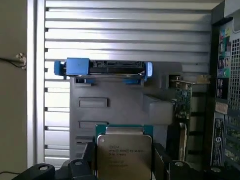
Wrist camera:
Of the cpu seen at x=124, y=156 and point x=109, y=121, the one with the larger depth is point x=109, y=121.
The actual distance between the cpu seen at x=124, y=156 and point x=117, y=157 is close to 5 millimetres.
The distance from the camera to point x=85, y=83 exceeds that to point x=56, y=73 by 151 millimetres.
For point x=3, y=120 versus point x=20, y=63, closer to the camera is point x=20, y=63.
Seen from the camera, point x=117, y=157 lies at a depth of 135 millimetres.
